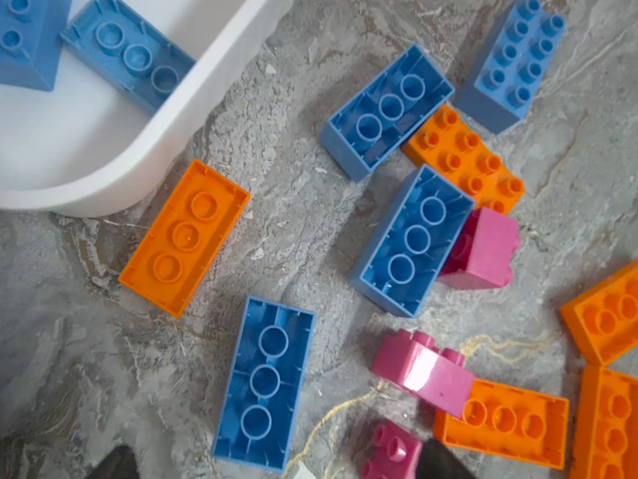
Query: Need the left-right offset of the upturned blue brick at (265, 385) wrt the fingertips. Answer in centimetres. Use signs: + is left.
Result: 0.3
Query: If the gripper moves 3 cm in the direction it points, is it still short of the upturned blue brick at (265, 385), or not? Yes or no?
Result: yes
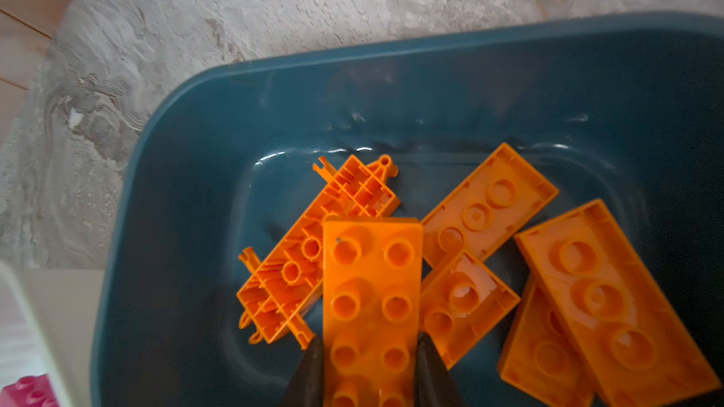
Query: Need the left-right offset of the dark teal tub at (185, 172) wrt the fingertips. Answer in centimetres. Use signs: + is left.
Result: 9.4
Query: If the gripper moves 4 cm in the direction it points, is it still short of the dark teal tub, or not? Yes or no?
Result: yes
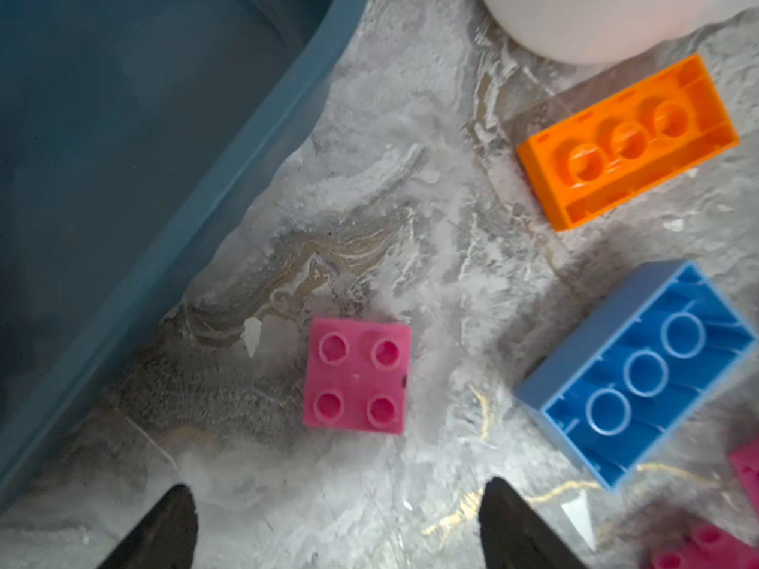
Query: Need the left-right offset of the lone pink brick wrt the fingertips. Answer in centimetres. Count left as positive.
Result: -0.8
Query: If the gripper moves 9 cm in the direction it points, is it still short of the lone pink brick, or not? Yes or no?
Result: no
